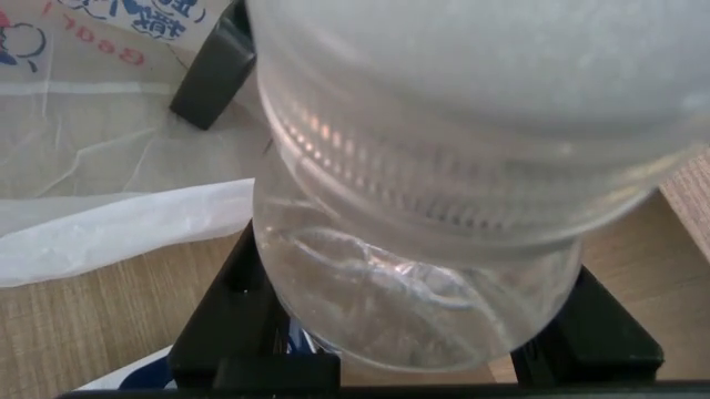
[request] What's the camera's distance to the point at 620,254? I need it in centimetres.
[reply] About 28.1 cm from the camera.
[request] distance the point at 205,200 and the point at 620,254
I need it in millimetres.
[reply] It comes to 304 mm.
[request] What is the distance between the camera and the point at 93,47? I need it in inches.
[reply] I'd say 10.2 in.
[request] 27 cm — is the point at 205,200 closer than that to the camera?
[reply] Yes.
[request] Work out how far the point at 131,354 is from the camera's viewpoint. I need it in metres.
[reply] About 0.192 m from the camera.
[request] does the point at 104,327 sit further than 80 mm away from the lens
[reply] Yes.
